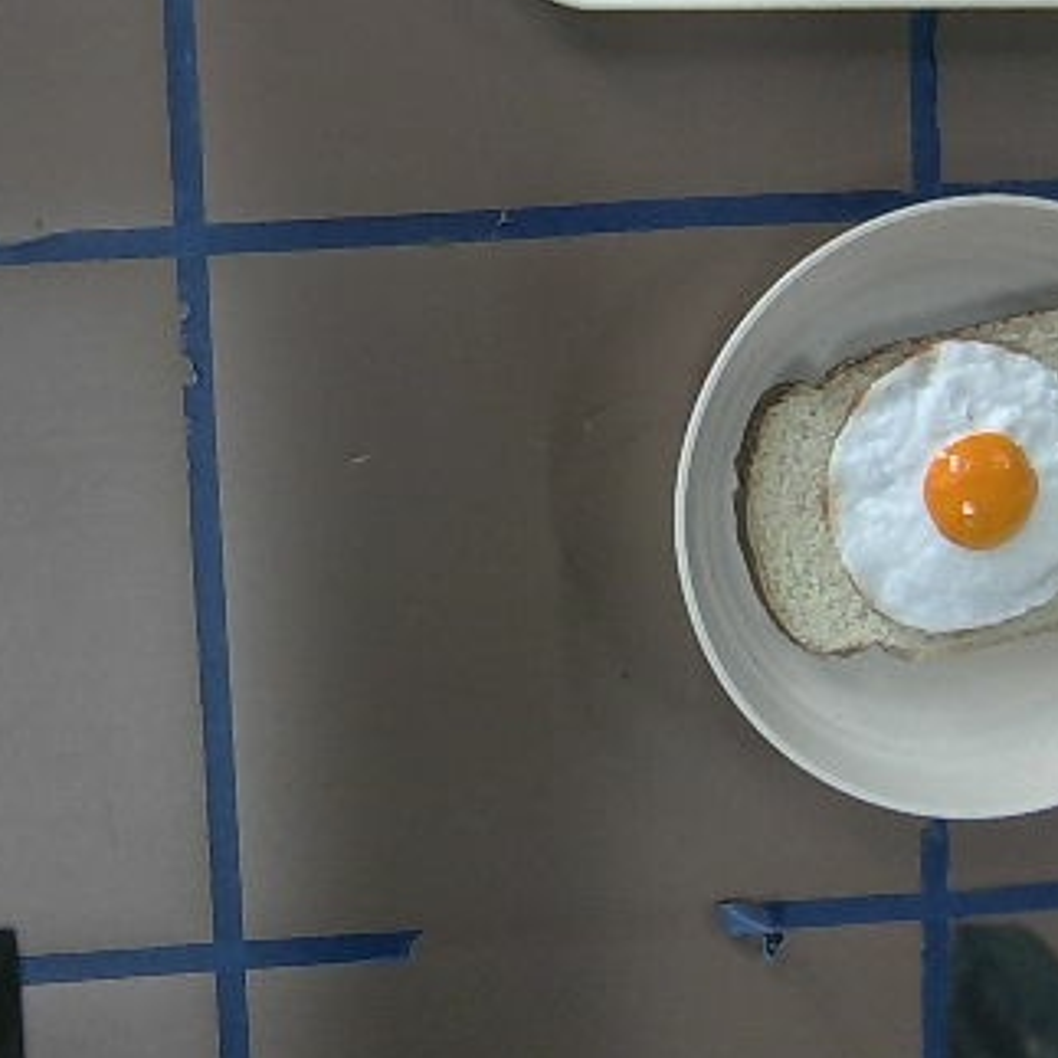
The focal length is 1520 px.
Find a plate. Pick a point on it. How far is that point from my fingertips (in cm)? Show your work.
Where the fingertips would meet: pixel (470, 966), depth ≈ 16.0 cm
Plate: pixel (1023, 725), depth ≈ 50.3 cm
Forward = object depth - fingertip depth = 50.3 - 16.0 = 34.3 cm
Right of the fingertips ≈ 21.0 cm
Down from the fingertips ≈ 4.3 cm
Straight-line distance = √(forward² + right² + down²) = √(34.3² + 21.0² + 4.3²) = 40.4 cm
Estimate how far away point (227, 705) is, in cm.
50.1
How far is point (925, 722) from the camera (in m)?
0.504
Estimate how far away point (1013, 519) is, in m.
0.475
